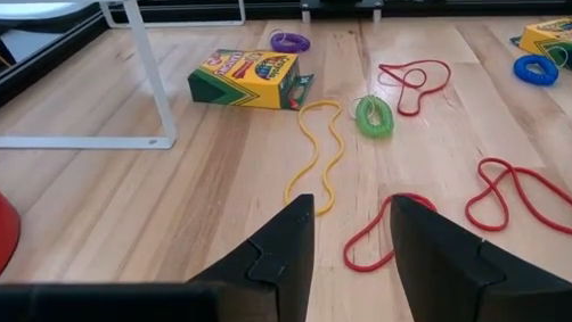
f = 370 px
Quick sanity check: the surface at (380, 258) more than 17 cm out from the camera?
Yep
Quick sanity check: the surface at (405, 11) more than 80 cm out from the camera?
Nope
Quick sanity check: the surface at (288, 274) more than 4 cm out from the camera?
Yep
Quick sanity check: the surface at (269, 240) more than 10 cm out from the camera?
Nope
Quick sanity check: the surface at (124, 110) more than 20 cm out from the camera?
Yep
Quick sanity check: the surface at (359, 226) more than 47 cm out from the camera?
Nope
